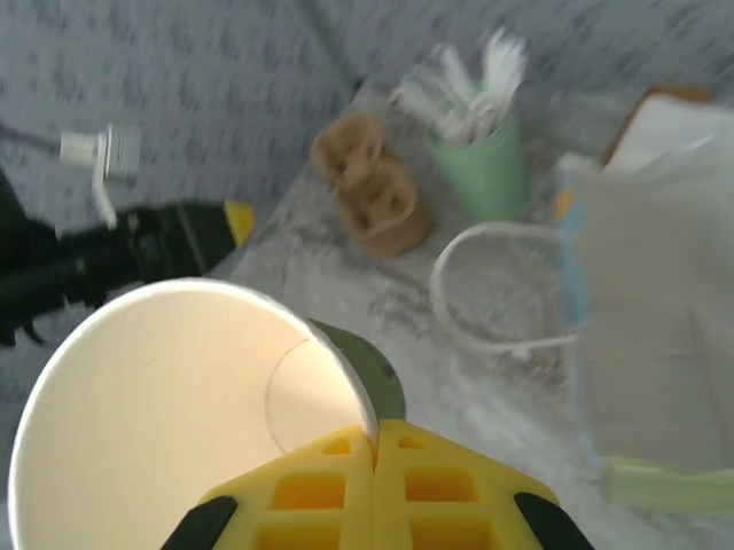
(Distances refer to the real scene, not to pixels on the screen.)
The vector from the spot at pixel (95, 259) to the spot at pixel (211, 417) has a length of 25.1 centimeters.
The vector from the spot at pixel (1, 213) to the spot at pixel (420, 89) has a length of 43.6 centimeters.
The camera is separated from the spot at pixel (95, 259) by 33.3 centimeters.
The range from the camera to the spot at pixel (211, 417) is 14.4 centimeters.
Measured from the camera, the spot at pixel (1, 213) is 28.7 centimeters away.
The straight-line distance between the spot at pixel (20, 132) and the spot at pixel (124, 438) is 64.0 centimeters.
